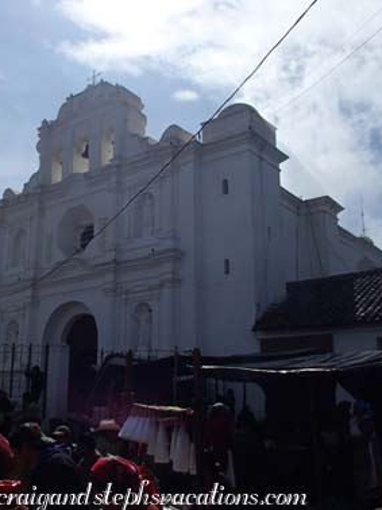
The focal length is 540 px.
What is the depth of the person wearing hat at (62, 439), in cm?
609.4
